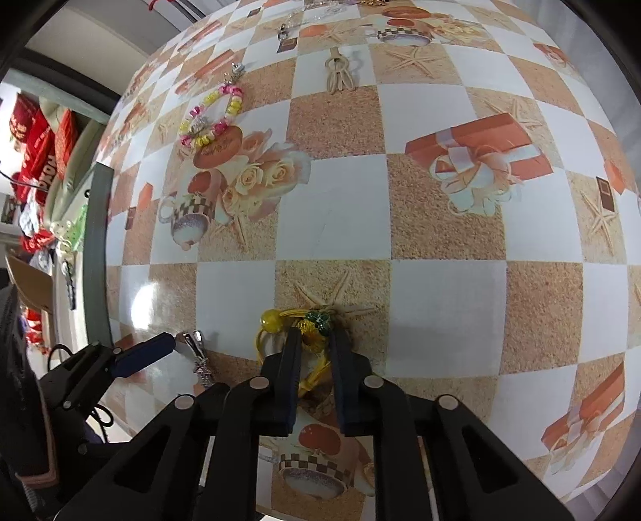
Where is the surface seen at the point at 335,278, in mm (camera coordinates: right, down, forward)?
(11, 3, 132)

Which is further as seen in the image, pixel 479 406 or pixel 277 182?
pixel 277 182

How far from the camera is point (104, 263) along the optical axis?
0.23 m

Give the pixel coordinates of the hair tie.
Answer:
(280, 320)

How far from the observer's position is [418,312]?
0.12m

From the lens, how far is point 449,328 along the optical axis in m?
0.11

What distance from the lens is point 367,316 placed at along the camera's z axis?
12.5 centimetres

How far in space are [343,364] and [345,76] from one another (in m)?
0.19

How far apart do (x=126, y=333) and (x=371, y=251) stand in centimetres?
24.7

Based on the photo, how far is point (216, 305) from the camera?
15.7cm

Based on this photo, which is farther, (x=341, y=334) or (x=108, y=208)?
(x=108, y=208)

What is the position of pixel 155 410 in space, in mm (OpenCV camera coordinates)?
(-154, 132, 175)

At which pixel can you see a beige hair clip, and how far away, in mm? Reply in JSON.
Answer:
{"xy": [339, 72], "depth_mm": 141}

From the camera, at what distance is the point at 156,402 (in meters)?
0.17

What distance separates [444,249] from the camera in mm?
115

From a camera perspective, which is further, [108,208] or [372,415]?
[108,208]

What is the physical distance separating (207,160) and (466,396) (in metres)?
0.24

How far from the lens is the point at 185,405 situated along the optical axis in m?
0.06

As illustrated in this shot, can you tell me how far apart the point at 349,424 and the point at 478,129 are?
17.2 centimetres
